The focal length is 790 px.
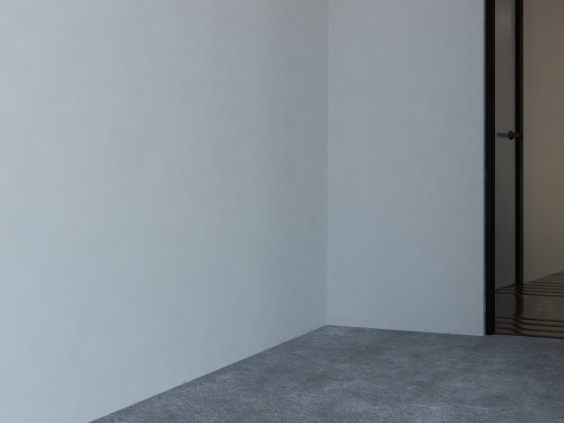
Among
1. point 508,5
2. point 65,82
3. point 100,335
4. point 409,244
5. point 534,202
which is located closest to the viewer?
point 65,82

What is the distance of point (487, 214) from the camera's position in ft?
11.2

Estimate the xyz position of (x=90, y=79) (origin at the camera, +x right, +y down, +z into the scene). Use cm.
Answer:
(-55, -39, 241)

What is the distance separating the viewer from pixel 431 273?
3.54 m

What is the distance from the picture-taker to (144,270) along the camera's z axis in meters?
2.65

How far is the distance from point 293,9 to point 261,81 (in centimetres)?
43

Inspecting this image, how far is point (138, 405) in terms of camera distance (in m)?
2.61

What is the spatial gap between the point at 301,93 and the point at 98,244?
4.47ft

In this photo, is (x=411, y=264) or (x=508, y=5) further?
(x=508, y=5)

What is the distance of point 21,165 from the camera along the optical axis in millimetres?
2211

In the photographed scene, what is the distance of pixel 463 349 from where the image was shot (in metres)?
3.18

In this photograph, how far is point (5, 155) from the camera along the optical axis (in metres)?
2.17

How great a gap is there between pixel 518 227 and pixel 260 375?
2.66 metres

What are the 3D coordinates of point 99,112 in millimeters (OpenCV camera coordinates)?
(-527, -295, 2447)

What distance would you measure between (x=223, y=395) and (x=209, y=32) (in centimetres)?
126

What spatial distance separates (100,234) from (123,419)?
1.78 ft

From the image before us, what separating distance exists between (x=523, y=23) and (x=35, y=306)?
3.72 meters

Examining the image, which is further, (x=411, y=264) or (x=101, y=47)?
(x=411, y=264)

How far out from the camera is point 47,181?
2286mm

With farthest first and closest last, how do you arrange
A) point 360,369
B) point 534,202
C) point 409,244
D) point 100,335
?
point 534,202, point 409,244, point 360,369, point 100,335

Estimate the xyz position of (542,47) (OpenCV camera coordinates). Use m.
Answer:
(1.79, -1.13, 5.20)

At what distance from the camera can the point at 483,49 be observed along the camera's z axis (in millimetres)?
3374

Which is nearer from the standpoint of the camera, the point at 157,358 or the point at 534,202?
the point at 157,358
